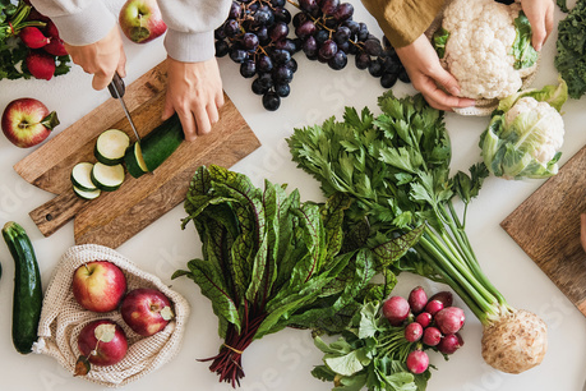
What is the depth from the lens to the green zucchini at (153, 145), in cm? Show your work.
Edge pixels: (126, 170), (181, 124)
Actual span across the line of sight ≈ 23.2 cm
Apparent span = √((181 - 126)² + (170 - 124)²) = 72 px
Focal length ≈ 690 px
Distance = focal length · actual span / apparent span = 690 · 23.2 / 72 = 222.3 cm
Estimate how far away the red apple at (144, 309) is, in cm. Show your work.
Edge pixels: (119, 312), (174, 312)
Actual span across the line of sight ≈ 17.4 cm
Apparent span = 174 - 119 = 55 px
Distance = focal length · actual span / apparent span = 690 · 17.4 / 55 = 218.3 cm
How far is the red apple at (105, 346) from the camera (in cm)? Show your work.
Edge pixels: (77, 344), (128, 344)
Actual span across the line of sight ≈ 16.1 cm
Apparent span = 128 - 77 = 51 px
Distance = focal length · actual span / apparent span = 690 · 16.1 / 51 = 217.8 cm
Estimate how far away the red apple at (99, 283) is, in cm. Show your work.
Edge pixels: (72, 286), (127, 286)
Actual span across the line of sight ≈ 17.4 cm
Apparent span = 127 - 72 = 55 px
Distance = focal length · actual span / apparent span = 690 · 17.4 / 55 = 218.3 cm
